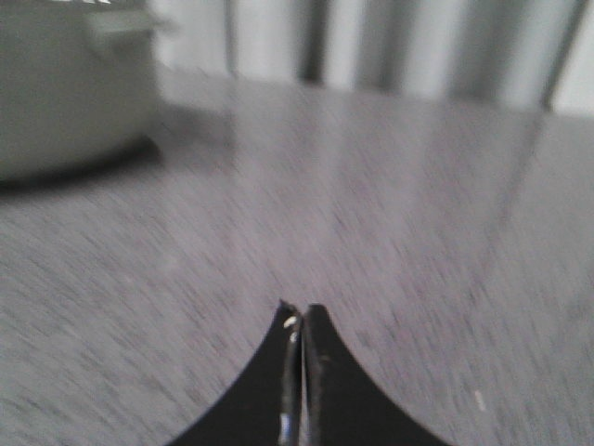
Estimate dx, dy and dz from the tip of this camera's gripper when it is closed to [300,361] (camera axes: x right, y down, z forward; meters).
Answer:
(-0.001, -0.001, -0.021)

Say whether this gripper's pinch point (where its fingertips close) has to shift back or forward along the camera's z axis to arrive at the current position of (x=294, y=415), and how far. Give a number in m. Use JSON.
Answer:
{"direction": "back", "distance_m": 0.033}

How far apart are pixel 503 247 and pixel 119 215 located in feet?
0.859

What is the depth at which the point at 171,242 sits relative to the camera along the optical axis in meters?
0.289

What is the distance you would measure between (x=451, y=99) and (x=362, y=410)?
0.625 m

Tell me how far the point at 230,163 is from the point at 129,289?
6.96 inches

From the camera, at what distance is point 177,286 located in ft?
0.825

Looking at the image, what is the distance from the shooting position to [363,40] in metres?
0.640

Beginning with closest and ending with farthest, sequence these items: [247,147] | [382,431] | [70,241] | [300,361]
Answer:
[382,431], [300,361], [70,241], [247,147]

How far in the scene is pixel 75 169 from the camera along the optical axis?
358 mm

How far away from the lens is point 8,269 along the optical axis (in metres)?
0.257

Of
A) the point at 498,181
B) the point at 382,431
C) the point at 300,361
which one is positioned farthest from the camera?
the point at 498,181

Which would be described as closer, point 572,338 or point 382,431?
point 382,431

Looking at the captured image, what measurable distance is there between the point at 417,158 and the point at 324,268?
0.208 meters

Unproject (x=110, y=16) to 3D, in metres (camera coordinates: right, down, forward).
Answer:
(-0.134, -0.139, 0.325)

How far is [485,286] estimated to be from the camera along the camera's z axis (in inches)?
10.56

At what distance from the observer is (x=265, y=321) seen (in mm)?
230

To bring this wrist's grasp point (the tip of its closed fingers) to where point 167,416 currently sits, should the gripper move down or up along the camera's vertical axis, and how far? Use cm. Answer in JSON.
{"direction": "down", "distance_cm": 4.9}

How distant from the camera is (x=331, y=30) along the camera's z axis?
0.642 m

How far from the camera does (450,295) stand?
0.259m

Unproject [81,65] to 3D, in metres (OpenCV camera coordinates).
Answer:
(-0.152, -0.102, 0.318)

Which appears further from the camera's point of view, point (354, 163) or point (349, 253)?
point (354, 163)

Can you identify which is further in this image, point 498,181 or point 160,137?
point 160,137

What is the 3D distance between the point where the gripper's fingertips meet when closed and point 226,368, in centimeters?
10.1

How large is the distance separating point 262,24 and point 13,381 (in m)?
0.567

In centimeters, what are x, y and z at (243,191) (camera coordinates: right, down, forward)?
(-4.5, -1.7, 35.4)

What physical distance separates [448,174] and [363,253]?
0.525ft
